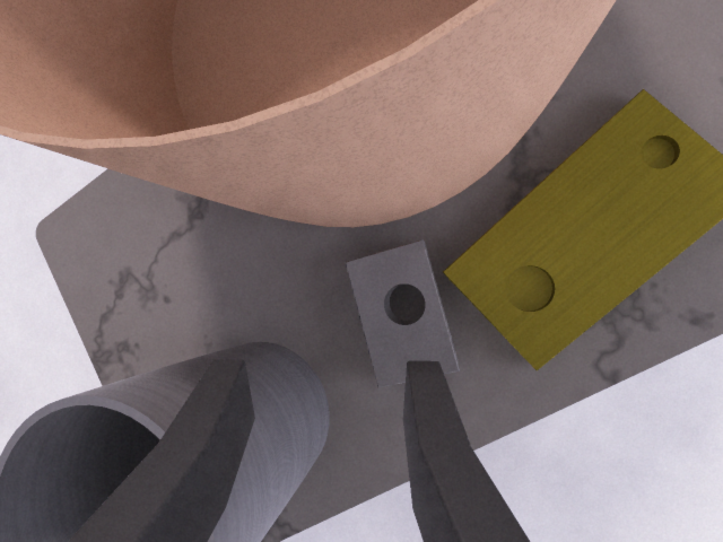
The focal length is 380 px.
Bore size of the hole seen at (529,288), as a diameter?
21 millimetres
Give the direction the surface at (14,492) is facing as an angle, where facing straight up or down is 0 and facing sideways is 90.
90°
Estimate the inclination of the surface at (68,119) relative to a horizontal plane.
89°
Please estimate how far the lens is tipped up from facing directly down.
13°
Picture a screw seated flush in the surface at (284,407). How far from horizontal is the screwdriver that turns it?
1°
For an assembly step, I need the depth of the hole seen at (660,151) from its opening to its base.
4 millimetres
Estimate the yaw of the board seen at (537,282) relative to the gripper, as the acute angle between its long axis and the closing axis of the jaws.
43°
